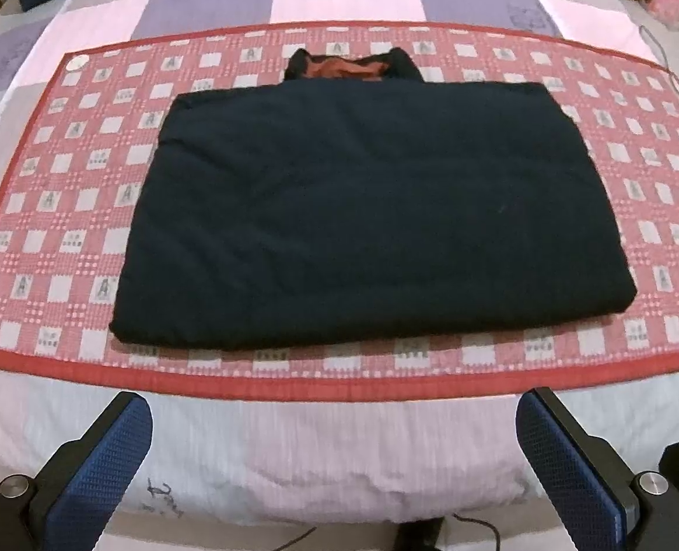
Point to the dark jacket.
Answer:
[366, 213]

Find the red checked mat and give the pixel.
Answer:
[44,242]

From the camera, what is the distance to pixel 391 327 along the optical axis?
355mm

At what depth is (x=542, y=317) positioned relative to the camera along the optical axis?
1.147 ft

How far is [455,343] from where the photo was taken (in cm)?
36.1

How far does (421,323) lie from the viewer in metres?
0.354

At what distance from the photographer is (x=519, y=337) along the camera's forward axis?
1.175ft

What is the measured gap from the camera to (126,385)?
1.124 ft

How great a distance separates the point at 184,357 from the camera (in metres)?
0.357
